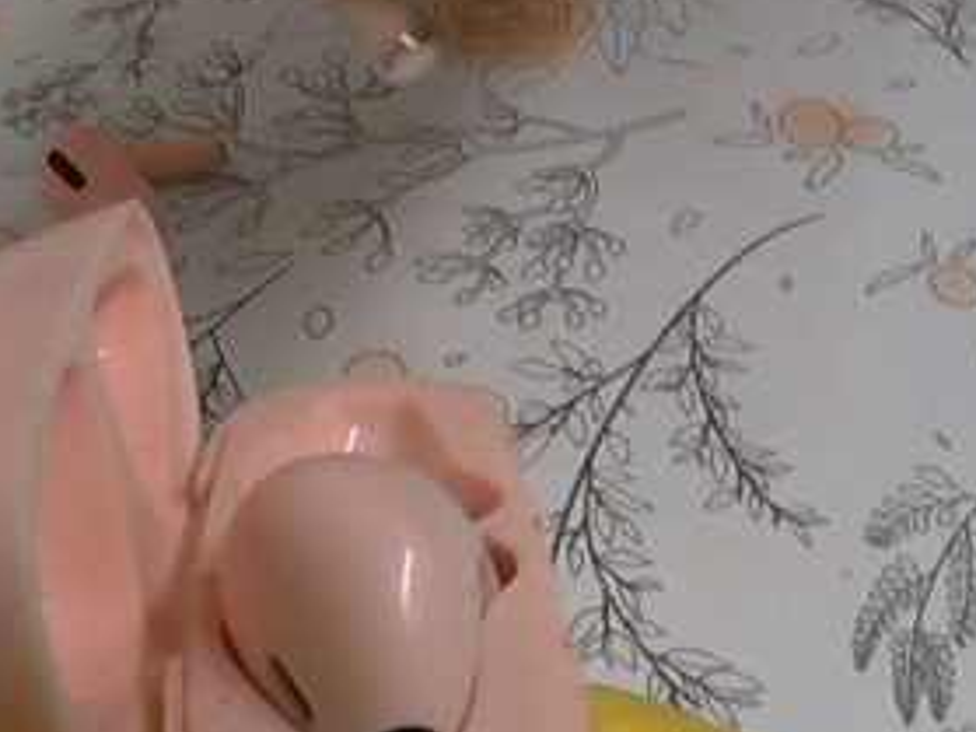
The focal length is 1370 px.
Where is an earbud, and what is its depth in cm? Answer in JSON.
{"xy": [355, 569], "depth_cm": 6.2}
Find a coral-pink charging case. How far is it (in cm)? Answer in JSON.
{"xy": [19, 502], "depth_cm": 5.6}
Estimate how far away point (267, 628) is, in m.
0.064
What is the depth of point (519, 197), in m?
0.226
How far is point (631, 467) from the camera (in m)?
0.184
